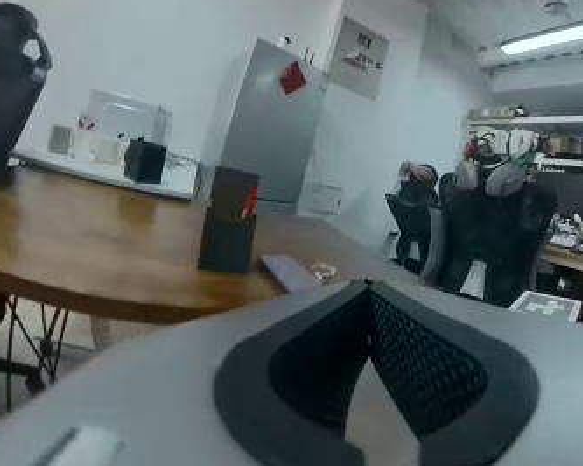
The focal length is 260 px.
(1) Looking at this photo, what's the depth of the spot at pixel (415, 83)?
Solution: Approximately 198.1 centimetres
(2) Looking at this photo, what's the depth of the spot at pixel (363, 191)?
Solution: Approximately 215.0 centimetres
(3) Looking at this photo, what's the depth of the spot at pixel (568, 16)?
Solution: Approximately 93.2 centimetres
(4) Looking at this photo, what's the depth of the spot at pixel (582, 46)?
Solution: Approximately 125.4 centimetres
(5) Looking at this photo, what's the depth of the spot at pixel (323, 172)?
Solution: Approximately 198.7 centimetres
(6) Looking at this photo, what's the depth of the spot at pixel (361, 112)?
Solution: Approximately 191.8 centimetres
